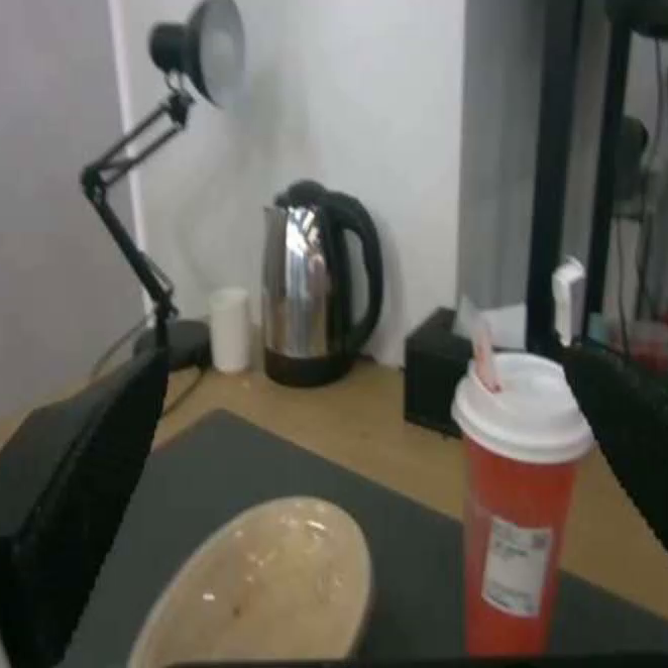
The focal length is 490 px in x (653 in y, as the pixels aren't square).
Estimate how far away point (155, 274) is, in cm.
88.0
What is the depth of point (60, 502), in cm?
7.9
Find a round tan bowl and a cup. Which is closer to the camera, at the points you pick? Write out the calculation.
Round tan bowl: at (274, 585), depth ≈ 42.7 cm
Cup: at (228, 303), depth ≈ 80.6 cm
Comparison: 42.7 < 80.6
Closer: round tan bowl
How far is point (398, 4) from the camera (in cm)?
69.4
